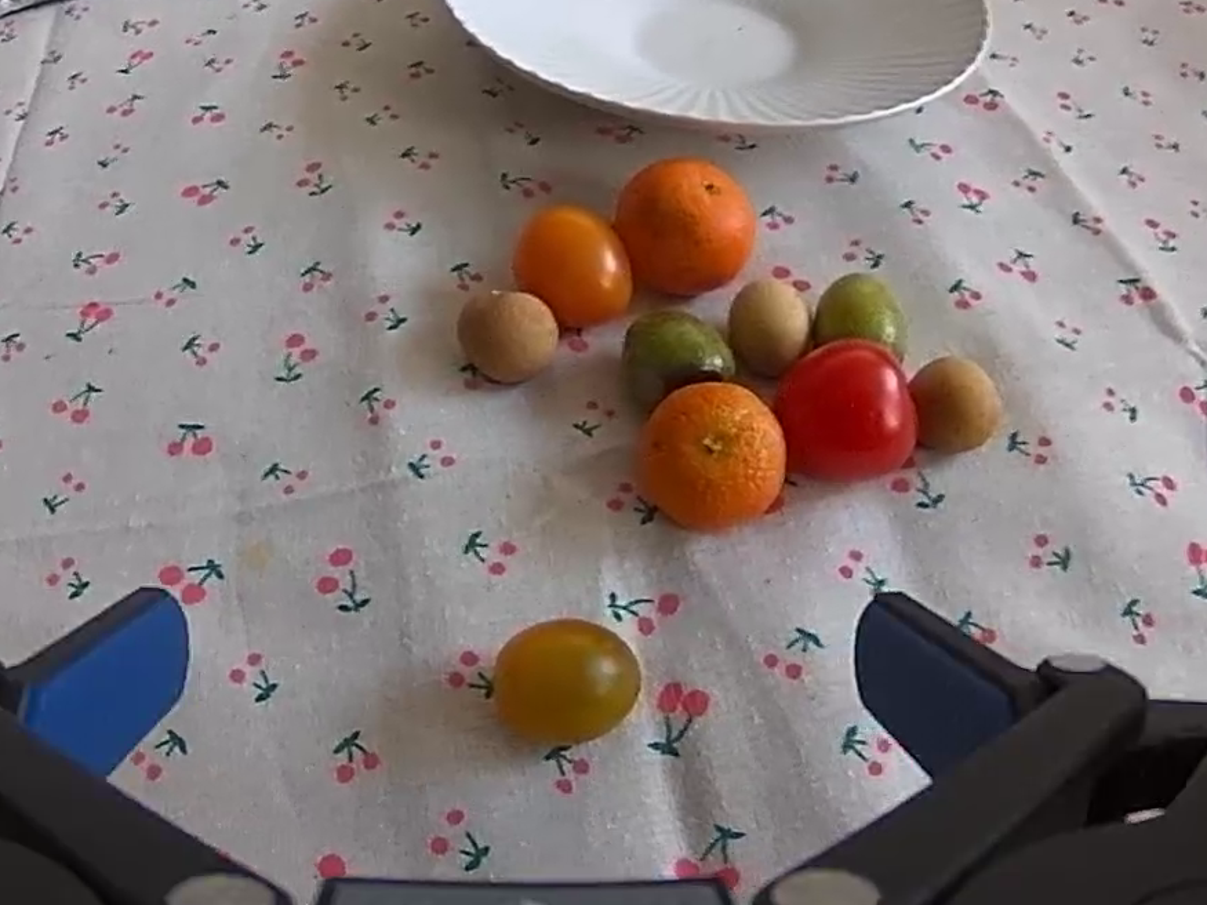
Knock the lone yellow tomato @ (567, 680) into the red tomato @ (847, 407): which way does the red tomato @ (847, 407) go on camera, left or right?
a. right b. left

a

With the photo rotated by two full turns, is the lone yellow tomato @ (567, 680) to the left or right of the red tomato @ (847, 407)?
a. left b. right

a

